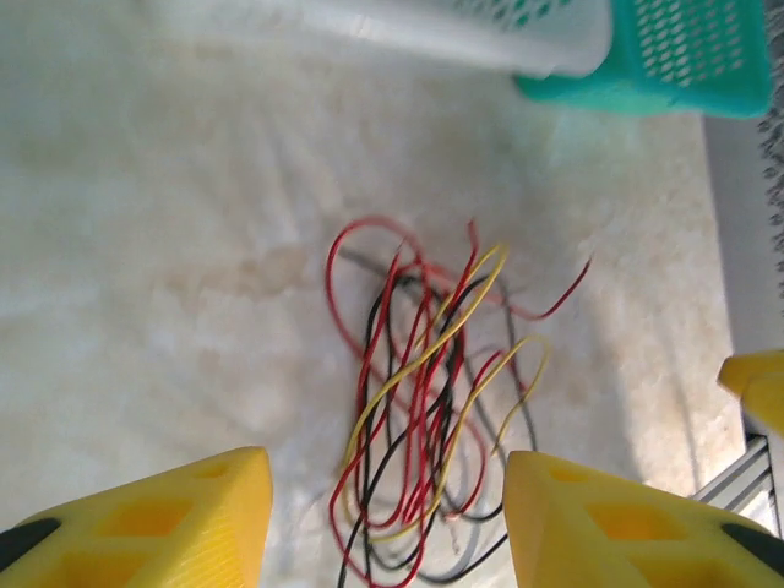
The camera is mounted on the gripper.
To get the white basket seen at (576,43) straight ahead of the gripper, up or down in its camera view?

Up.

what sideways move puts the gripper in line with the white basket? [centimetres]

Right: 10.5 centimetres.

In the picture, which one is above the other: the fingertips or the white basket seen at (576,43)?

The white basket seen at (576,43).

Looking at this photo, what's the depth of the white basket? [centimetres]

Approximately 26.7 centimetres.

